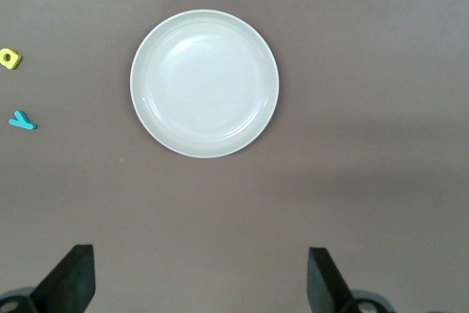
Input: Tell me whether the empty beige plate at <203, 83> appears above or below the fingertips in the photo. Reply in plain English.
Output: In the photo, the empty beige plate at <203, 83> is above the fingertips.
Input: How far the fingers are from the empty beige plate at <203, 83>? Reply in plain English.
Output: Right now, the empty beige plate at <203, 83> is 360 mm from the gripper tips.
